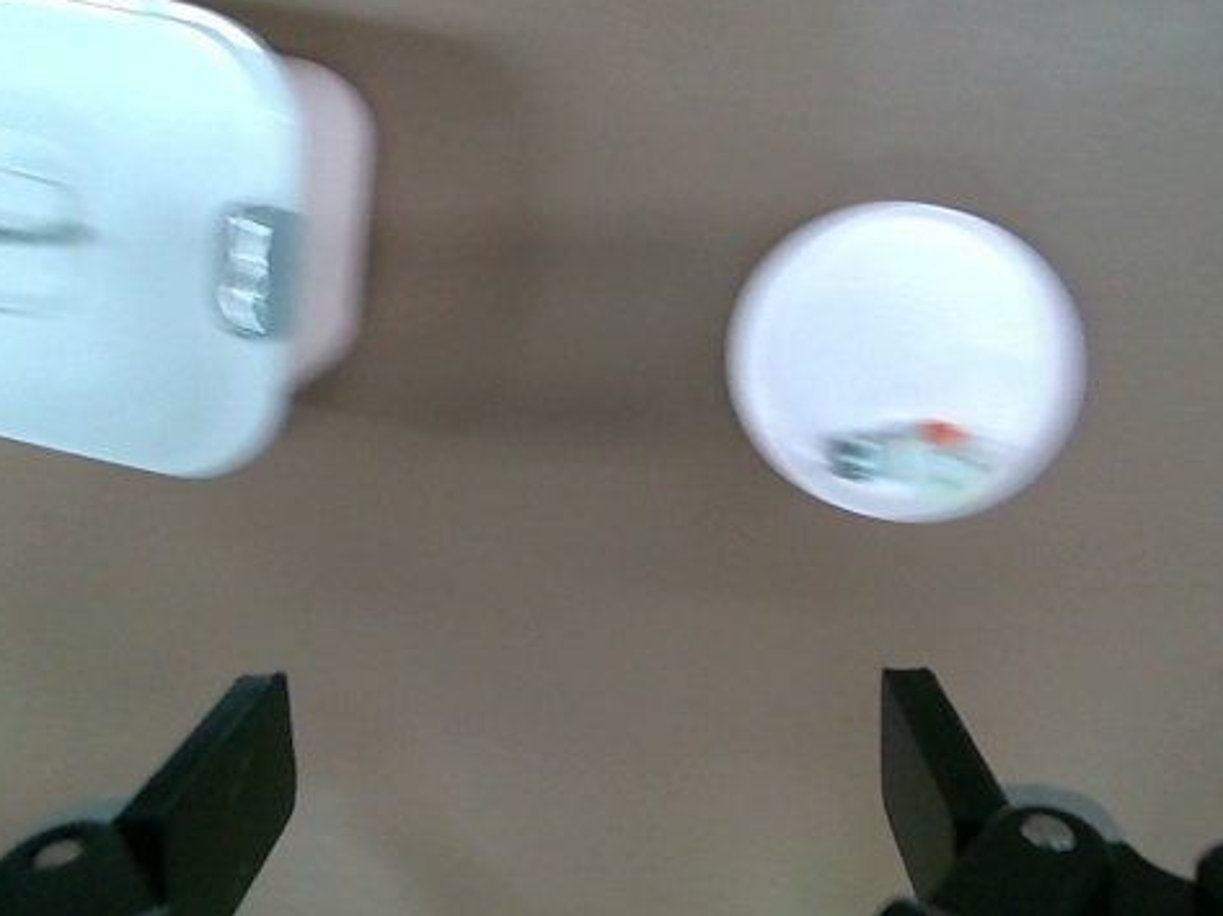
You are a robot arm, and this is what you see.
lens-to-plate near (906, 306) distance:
0.569 m
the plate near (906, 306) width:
0.201 m
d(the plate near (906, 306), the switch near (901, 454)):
0.083 m
